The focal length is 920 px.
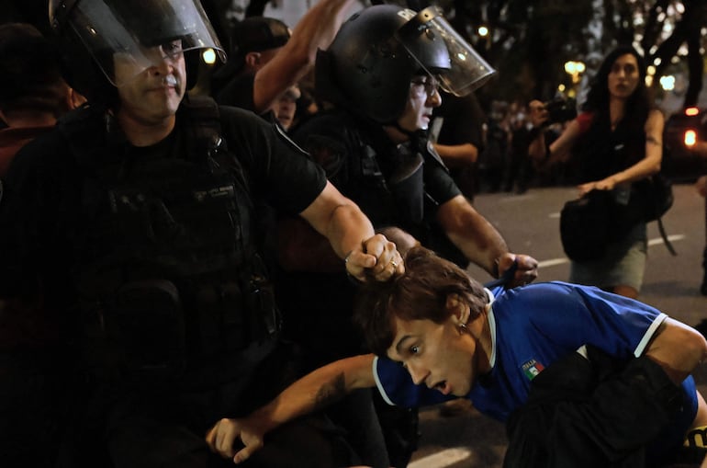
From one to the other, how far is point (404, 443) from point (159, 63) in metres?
1.55

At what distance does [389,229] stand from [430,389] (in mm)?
469

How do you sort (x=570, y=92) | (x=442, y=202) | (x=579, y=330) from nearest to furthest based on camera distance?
(x=579, y=330), (x=442, y=202), (x=570, y=92)

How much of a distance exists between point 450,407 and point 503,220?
317 inches

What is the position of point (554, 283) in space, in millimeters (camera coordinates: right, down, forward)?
(447, 110, 2059)

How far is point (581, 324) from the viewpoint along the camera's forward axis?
194cm

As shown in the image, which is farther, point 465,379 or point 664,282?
point 664,282

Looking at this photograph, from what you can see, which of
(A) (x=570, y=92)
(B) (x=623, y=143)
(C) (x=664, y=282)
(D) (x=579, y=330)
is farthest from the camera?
(A) (x=570, y=92)

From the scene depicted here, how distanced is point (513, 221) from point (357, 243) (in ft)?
33.7

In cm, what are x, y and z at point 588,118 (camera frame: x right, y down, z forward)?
(126, -62, 498)

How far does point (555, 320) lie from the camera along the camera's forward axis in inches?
77.1

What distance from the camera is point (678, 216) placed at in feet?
38.9

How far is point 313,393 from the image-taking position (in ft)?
7.18

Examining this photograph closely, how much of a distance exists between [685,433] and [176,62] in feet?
4.72

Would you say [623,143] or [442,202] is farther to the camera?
[623,143]

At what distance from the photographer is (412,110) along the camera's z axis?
9.89 feet

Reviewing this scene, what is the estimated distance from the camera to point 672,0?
27828 mm

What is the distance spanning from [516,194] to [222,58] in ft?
48.1

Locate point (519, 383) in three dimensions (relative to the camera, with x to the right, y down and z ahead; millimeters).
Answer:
(368, 332, 2051)

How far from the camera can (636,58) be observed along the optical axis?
495 cm

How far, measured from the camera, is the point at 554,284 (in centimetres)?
205

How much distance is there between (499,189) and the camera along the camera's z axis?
17.6 metres

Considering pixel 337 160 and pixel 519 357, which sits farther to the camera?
pixel 337 160
